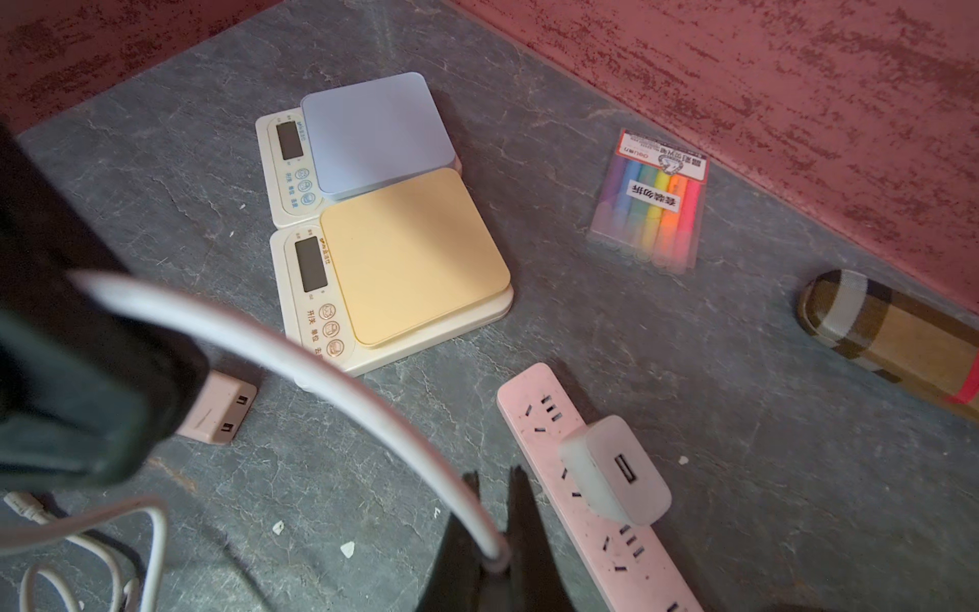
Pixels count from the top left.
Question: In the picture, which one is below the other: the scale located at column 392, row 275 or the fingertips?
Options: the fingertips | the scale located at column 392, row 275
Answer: the fingertips

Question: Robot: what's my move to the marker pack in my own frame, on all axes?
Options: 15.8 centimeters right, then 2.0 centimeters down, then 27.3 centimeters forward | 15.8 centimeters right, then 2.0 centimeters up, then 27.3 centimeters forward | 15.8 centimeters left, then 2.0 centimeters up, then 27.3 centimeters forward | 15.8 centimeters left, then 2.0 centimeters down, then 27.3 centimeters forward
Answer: 15.8 centimeters right, then 2.0 centimeters up, then 27.3 centimeters forward

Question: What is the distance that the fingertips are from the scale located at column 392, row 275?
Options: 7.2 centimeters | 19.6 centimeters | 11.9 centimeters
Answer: 19.6 centimeters

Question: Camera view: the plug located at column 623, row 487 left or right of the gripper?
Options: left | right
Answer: right

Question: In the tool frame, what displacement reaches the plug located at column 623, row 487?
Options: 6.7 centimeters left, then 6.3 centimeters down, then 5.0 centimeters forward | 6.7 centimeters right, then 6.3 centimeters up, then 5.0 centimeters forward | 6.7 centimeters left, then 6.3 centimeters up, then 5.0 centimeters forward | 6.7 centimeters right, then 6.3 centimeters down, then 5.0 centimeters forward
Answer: 6.7 centimeters right, then 6.3 centimeters down, then 5.0 centimeters forward

